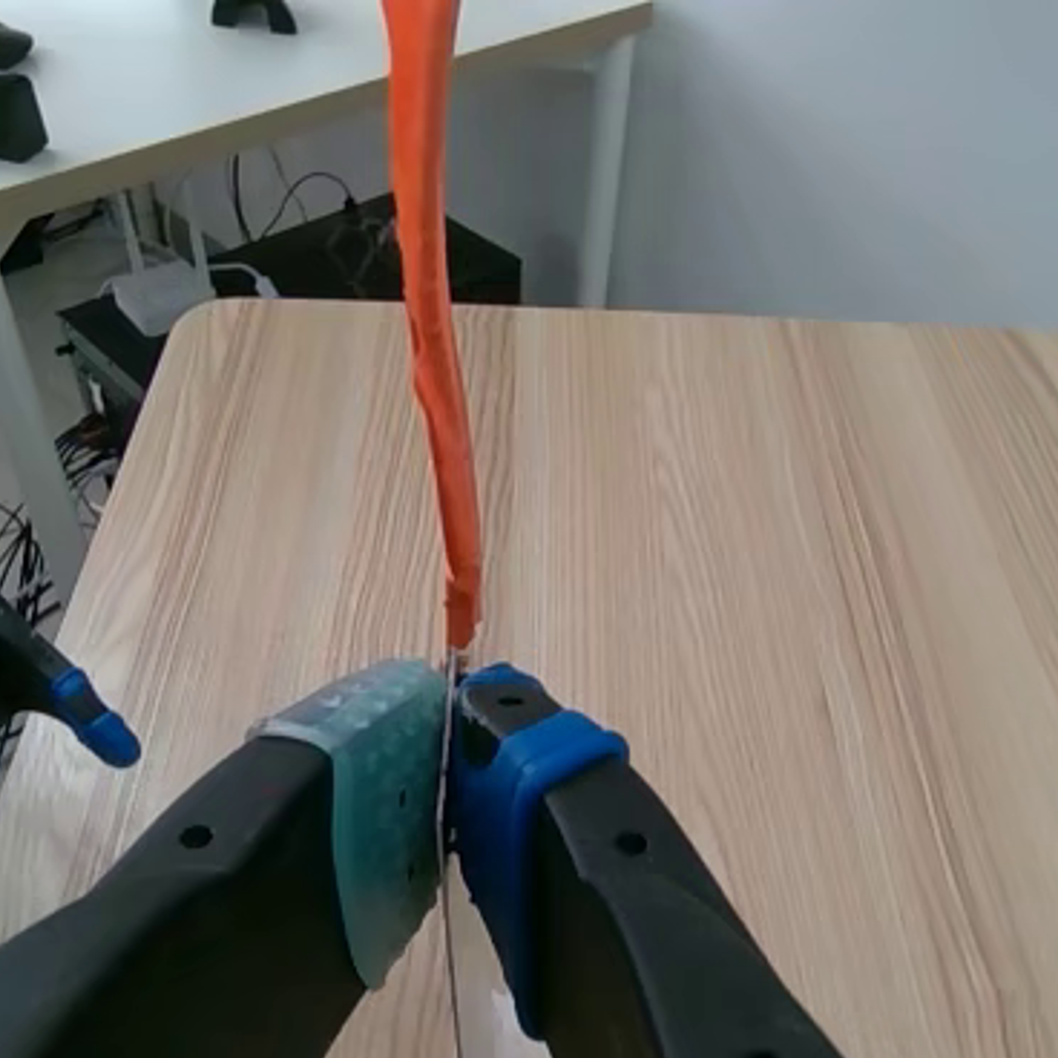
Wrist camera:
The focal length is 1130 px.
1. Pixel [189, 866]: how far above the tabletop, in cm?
30.8 centimeters
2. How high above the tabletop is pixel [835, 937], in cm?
0.0 centimeters
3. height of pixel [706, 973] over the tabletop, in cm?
31.5 centimeters
